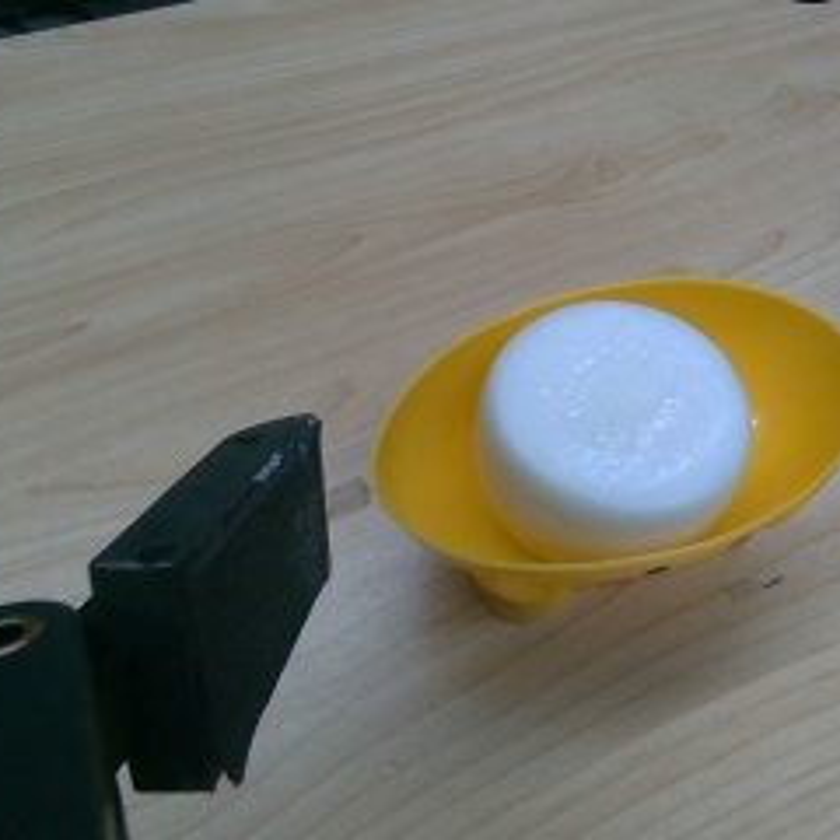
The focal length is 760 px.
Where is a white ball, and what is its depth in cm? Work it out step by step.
Position in the image: (617, 421)
Opposite edges: (481, 430), (750, 430)
Span in pixels = 750 − 481 = 269 px
Actual span ≈ 6.2 cm
Depth = focal length × actual span / span in pixels = 760 × 6.2 / 269 = 17.5 cm
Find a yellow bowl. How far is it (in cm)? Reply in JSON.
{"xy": [796, 358], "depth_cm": 20.6}
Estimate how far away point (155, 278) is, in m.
0.268
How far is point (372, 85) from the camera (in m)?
0.331
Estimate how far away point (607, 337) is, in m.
0.186
